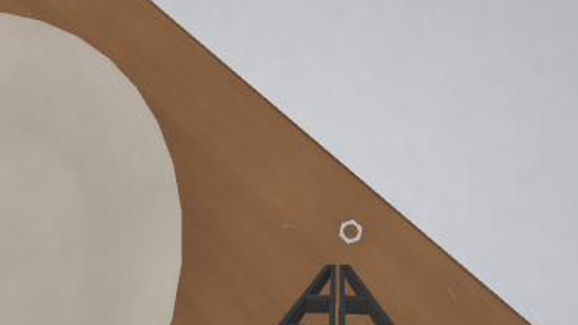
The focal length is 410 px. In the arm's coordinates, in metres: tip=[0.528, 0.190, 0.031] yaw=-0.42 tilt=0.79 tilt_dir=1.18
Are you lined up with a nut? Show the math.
Nut: at (348, 223)
Spot straight below the gripper: (341, 268)
Offset right in the image ≈ 0.003 m
Offset up in the image ≈ 0.020 m
Image right, in the arm's axes = (cos(yaw), sin(yaw)) = (cos(-0.42), sin(-0.42)) = (0.913, -0.408)
Image up, in the arm's axes = (-sin(yaw), cos(yaw)) = (0.408, 0.913)
Move = offset right × image right + offset up × image up = 0.003 × (0.913, -0.408) + 0.020 × (0.408, 0.913) = (0.011, 0.017) m
Goal = tip + move = (0.528, 0.190) + (0.011, 0.017) = (0.539, 0.207) m
Distance to move = √(0.011² + 0.017²) = 0.02025 m
Lined up (within 0.02 m)? 0.02025 ≥ 0.02, so no
